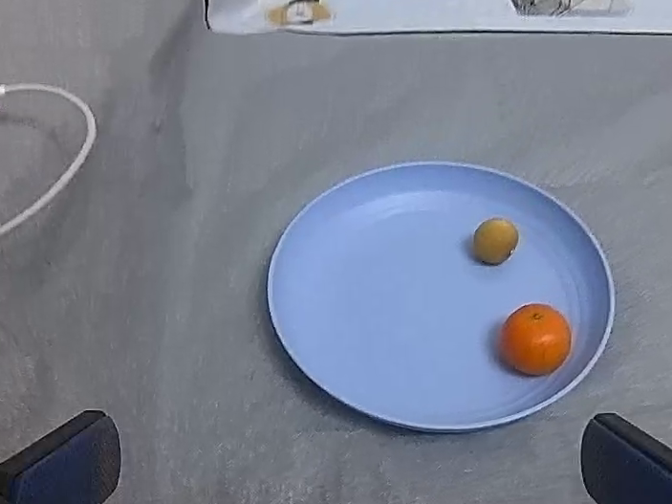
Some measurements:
**Question:** If the left and right halves of the photo were swapped, would the orange located at (537, 335) end up in the left half?
[A] no
[B] yes
**Answer:** [B]

**Question:** Suppose the yellow fruit located at (495, 240) gets nudged to the left in the picture; would it end up more centred?
[A] no
[B] yes
**Answer:** [B]

**Question:** Would the orange located at (537, 335) overhang the gripper less than the plate located at (383, 304) does?
[A] no
[B] yes
**Answer:** [B]

**Question:** Which should you avoid if you want the smaller object, the orange located at (537, 335) or the plate located at (383, 304)?
[A] the plate
[B] the orange
**Answer:** [A]

